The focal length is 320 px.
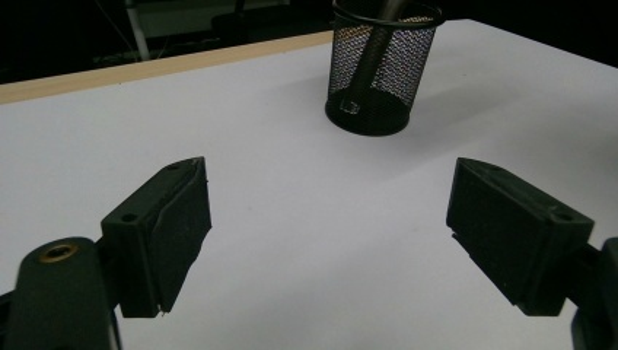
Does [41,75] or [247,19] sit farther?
[41,75]

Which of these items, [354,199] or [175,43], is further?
[175,43]

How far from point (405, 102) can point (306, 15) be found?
44.08 inches

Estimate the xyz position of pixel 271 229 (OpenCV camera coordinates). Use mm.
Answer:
(-24, 35, 205)

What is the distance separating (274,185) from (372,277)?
96 millimetres

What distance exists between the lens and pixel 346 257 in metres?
0.193

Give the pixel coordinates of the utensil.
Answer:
(372, 50)

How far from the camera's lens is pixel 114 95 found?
31.8 centimetres

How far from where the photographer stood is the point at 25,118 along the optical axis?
0.919ft

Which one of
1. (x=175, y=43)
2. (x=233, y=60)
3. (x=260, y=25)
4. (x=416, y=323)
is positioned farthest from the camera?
(x=175, y=43)

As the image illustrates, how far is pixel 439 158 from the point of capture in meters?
0.271

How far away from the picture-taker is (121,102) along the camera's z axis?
1.011 ft

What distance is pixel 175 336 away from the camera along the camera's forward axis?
15.4 centimetres

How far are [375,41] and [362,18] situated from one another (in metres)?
0.019

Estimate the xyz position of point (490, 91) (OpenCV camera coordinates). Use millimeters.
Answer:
(213, -99, 370)

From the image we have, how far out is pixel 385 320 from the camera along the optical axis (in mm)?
166

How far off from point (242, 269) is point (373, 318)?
7.8 cm

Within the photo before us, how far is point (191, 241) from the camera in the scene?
88 millimetres
